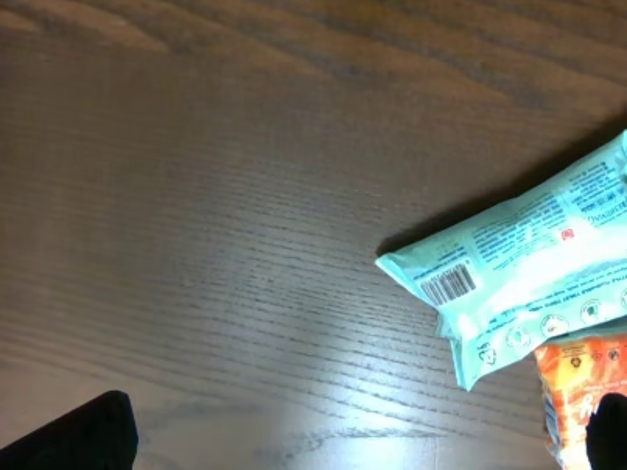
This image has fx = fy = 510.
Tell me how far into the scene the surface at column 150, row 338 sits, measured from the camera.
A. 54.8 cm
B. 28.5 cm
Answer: B
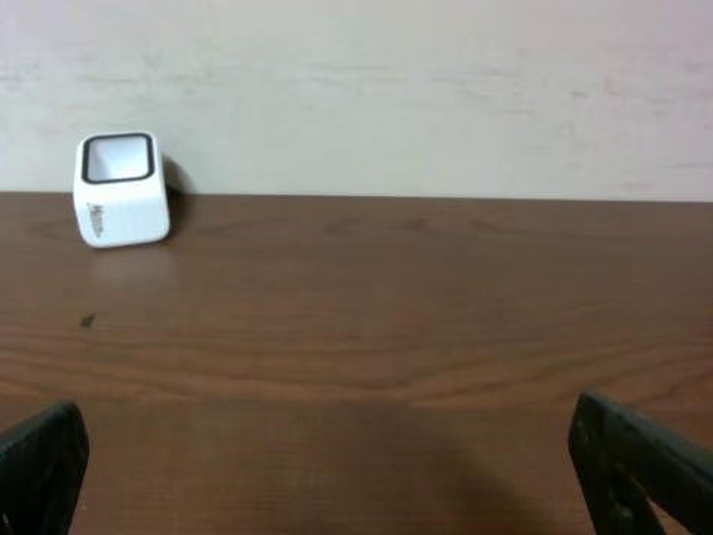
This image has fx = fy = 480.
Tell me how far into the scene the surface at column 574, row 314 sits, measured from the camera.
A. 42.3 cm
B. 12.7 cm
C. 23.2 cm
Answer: A
